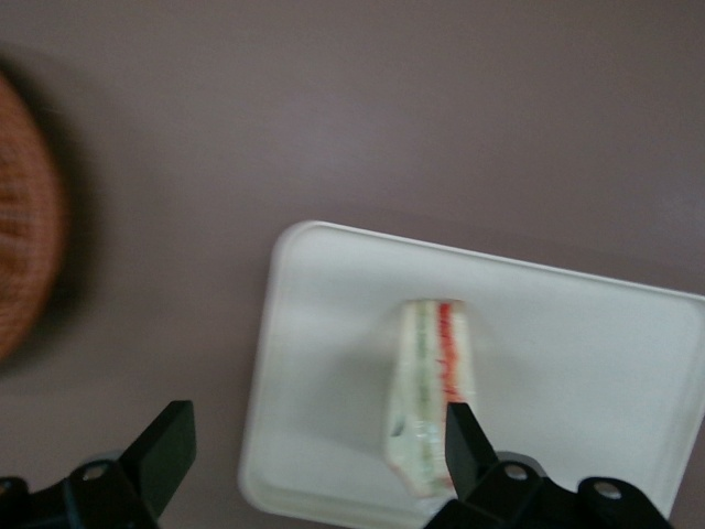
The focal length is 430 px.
<question>Give me the direct distance from the sandwich located at 429,386 to the tray located at 551,320. Measure in inches. A rough figure will do.</question>
<answer>5</answer>
<question>Camera-to-pixel 258,92 range? Measure in inches. A rough figure will do.</question>
<answer>13</answer>
<question>Distance from pixel 657,499 to pixel 445,291? Measure in inches. A rough figure will do.</question>
<answer>11</answer>
<question>How far from the camera would you say the sandwich located at 429,386 is? Measure in inches. A rough figure will do.</question>
<answer>12</answer>
<question>Let me know the depth of pixel 445,291. Measure in inches. A rough figure will do.</question>
<answer>14</answer>
<question>How far off is the tray located at 551,320 from whoever took this picture? Measure in inches. A rough figure will do.</question>
<answer>14</answer>
<question>Depth estimate for pixel 657,499, please. Measure in inches. A rough figure will do.</question>
<answer>15</answer>
<question>How far does pixel 249,75 lie from the point of view of this shot? Measure in inches. A rough figure will do.</question>
<answer>13</answer>
